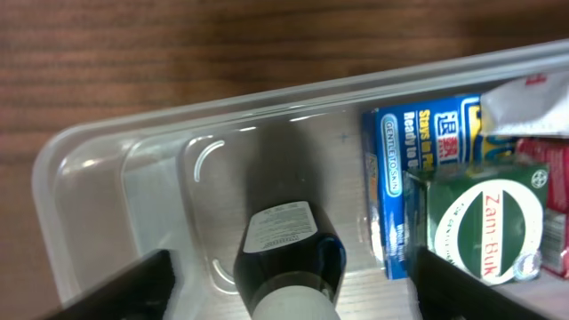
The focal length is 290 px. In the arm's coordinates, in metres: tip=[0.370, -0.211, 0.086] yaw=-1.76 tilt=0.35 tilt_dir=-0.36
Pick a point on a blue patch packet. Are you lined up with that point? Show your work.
Blue patch packet: pixel (421, 134)
Going straight down, the gripper lands at: (280, 234)
Error right in the image: about 0.076 m
Error up in the image: about 0.042 m
Image right, in the arm's axes = (cos(yaw), sin(yaw)) = (cos(-1.76), sin(-1.76)) = (-0.188, -0.982)
Image up, in the arm's axes = (-sin(yaw), cos(yaw)) = (0.982, -0.188)
Move = error right * image right + error up * image up = 0.076 * (-0.188, -0.982) + 0.042 * (0.982, -0.188) = (0.027, -0.083) m
Goal = tip + move = (0.370, -0.211) + (0.027, -0.083) = (0.397, -0.294) m
Distance to move = sqrt(0.027^2 + (-0.083)^2) = 0.087 m
Lined up (within 0.02 m)? 0.087 >= 0.02, so no
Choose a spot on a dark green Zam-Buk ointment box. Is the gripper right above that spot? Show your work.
Dark green Zam-Buk ointment box: pixel (475, 204)
Going straight down, the gripper lands at: (280, 234)
Error right in the image: about 0.091 m
Error up in the image: about 0.010 m
Image right, in the arm's axes = (cos(yaw), sin(yaw)) = (cos(-1.76), sin(-1.76)) = (-0.188, -0.982)
Image up, in the arm's axes = (-sin(yaw), cos(yaw)) = (0.982, -0.188)
Move = error right * image right + error up * image up = 0.091 * (-0.188, -0.982) + 0.010 * (0.982, -0.188) = (-0.007, -0.091) m
Goal = tip + move = (0.370, -0.211) + (-0.007, -0.091) = (0.363, -0.302) m
Distance to move = sqrt((-0.007)^2 + (-0.091)^2) = 0.091 m
Lined up (within 0.02 m)? 0.091 >= 0.02, so no
